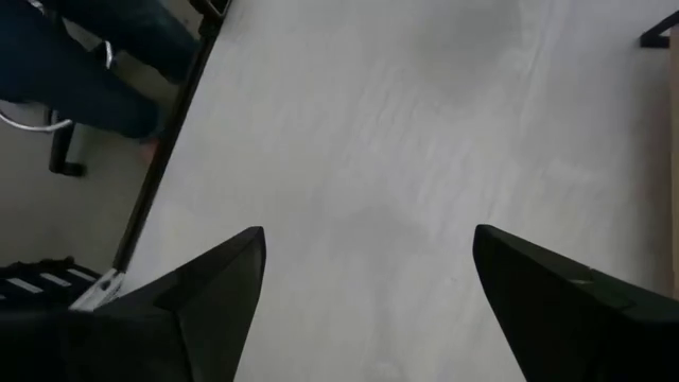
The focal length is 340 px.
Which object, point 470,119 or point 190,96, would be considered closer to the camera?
point 470,119

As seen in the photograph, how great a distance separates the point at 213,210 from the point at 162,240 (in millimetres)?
64

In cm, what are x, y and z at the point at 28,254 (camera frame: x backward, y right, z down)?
(-120.2, -108.7, 21.9)

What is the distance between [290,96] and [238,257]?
0.31m

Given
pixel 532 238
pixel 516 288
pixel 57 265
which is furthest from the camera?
pixel 57 265

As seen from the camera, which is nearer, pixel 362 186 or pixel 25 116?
pixel 362 186

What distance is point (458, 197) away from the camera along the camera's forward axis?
13.24 inches

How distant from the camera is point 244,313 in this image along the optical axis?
0.289 ft

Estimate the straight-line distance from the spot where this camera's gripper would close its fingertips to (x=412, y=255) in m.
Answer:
0.24

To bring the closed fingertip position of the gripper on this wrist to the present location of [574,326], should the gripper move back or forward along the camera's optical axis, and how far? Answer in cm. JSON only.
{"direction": "back", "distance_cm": 4.1}

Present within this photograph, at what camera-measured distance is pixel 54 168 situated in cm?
116.8

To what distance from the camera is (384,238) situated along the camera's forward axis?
1.119 feet

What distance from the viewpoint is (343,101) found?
35.8 cm

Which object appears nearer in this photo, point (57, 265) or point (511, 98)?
point (511, 98)

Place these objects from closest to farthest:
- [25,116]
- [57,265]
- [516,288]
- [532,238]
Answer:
[516,288] < [532,238] < [57,265] < [25,116]

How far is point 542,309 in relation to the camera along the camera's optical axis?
0.08 meters

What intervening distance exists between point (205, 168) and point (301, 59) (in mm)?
154

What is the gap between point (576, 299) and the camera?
0.07 metres

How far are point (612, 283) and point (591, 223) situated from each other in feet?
1.03

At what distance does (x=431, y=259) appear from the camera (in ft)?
1.10

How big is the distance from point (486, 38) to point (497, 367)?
32.0 centimetres

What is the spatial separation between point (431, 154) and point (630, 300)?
291 mm

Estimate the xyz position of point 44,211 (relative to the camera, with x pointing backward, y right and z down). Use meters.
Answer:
(-1.210, -1.038, 0.070)

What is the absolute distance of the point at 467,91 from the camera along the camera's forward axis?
34.4 cm

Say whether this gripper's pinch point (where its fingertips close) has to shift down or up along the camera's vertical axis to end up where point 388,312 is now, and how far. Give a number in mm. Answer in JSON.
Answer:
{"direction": "down", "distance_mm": 98}

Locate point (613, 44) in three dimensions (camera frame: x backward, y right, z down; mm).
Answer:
(-332, 269, -144)

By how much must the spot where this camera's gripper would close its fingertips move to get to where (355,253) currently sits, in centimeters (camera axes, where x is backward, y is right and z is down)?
(-23.4, 0.8, 4.2)
